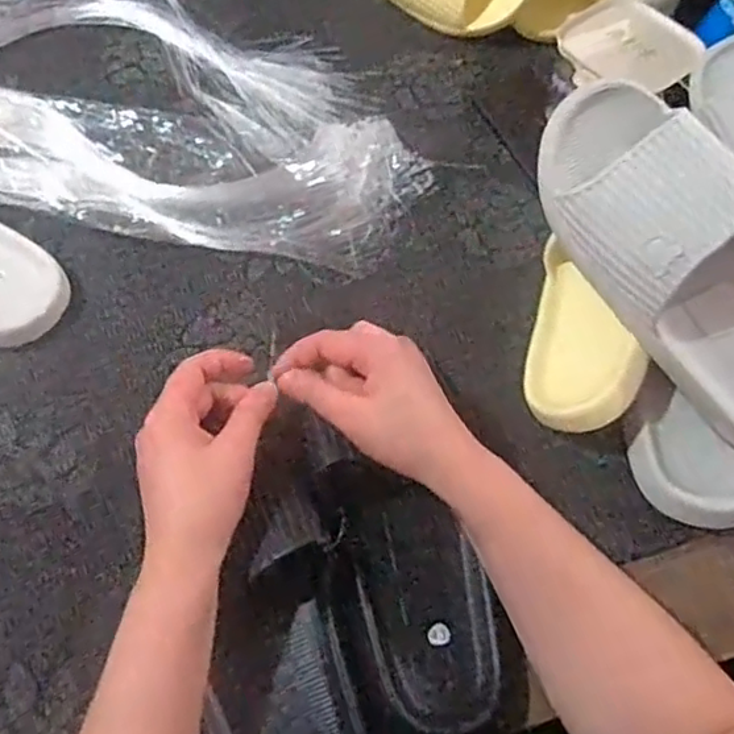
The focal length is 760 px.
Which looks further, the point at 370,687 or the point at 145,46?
the point at 145,46

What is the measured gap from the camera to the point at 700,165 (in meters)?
0.467

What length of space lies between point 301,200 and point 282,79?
14.6cm

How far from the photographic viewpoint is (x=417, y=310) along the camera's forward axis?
611 millimetres

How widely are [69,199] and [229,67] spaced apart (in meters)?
0.202

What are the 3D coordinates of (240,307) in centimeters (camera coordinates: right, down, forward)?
(-10.1, -5.0, 59.4)

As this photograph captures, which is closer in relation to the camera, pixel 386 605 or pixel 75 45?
pixel 386 605

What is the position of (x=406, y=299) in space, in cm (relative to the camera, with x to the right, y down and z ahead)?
(3.0, -5.8, 61.2)

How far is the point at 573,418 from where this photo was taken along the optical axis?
0.545 m

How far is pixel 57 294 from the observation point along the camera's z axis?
0.566 meters

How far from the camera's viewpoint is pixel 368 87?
698 mm

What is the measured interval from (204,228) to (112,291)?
9.0 cm

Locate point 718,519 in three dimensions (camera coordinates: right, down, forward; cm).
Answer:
(23.4, 9.8, 54.4)

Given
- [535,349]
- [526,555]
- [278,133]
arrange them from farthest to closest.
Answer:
1. [278,133]
2. [535,349]
3. [526,555]

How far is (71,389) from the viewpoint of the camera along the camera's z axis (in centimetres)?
55.8

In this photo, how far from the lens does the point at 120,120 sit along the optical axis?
646mm

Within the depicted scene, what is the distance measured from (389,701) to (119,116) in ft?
1.663

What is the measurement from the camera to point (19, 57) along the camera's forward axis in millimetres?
675

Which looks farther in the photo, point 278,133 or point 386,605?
point 278,133

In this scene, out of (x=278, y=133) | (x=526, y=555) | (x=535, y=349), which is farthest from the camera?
(x=278, y=133)

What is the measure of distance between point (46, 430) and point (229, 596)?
0.184m

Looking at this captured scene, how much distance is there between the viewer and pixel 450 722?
1.548 ft

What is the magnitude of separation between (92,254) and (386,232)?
0.781 ft
